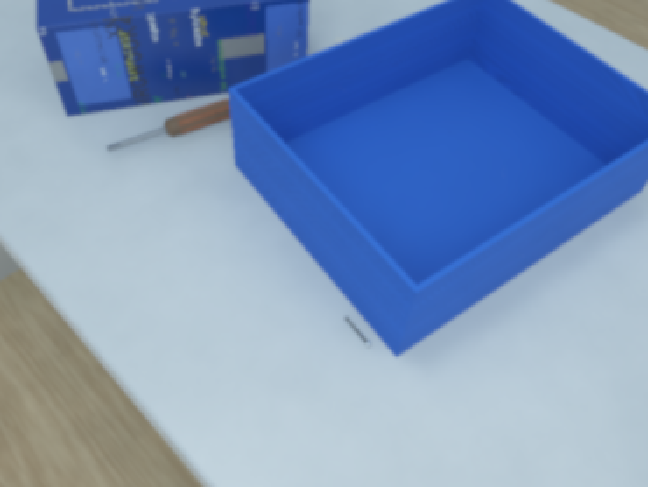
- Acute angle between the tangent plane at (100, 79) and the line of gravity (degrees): 0°
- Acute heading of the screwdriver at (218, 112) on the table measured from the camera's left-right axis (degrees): 30°
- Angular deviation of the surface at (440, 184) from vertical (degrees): 90°
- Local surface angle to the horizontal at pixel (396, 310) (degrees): 90°
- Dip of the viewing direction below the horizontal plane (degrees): 54°
